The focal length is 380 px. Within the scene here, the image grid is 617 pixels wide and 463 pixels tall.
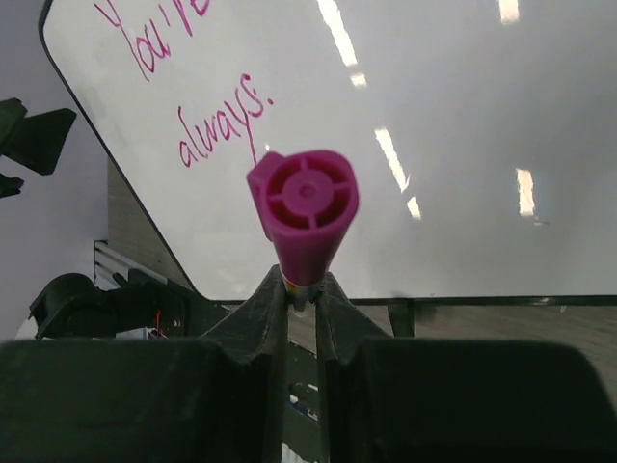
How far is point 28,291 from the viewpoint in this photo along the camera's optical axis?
70.6cm

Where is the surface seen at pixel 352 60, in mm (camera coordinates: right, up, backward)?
(20, 78, -172)

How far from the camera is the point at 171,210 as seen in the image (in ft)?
1.14

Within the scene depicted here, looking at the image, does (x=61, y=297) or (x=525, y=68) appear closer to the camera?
(x=525, y=68)

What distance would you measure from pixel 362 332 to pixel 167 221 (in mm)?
318

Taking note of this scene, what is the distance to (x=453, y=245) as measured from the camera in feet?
0.64

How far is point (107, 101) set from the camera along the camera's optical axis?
31.5 centimetres

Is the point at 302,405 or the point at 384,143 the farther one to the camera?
the point at 302,405

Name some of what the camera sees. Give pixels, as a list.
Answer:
- pink marker (304, 207)

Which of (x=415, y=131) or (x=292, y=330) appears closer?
(x=415, y=131)

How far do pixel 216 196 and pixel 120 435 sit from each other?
0.27m

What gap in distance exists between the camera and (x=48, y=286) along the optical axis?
47.2cm

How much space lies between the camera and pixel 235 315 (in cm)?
9.4

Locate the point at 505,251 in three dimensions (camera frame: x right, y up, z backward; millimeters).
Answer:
(94, -10, -180)

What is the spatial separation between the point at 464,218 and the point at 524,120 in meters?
0.05

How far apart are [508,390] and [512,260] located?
0.17m

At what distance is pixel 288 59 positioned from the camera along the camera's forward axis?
19.2 cm

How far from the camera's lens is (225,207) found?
0.29 metres
